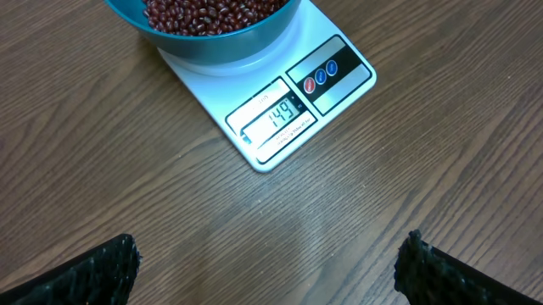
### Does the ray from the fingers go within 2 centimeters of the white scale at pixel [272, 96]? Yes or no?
Yes.

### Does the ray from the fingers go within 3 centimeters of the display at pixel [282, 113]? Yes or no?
Yes.

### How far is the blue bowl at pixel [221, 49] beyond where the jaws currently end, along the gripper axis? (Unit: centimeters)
13.9 centimeters.

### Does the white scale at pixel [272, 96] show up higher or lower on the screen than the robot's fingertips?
Higher.

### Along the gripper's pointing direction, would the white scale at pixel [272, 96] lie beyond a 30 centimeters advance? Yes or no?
No.

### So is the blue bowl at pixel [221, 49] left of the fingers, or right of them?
Left.

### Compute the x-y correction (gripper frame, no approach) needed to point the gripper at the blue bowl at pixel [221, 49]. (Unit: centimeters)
Left by 3.6 centimeters, up by 5.3 centimeters.

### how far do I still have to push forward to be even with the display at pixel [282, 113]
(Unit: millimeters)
175 millimeters.

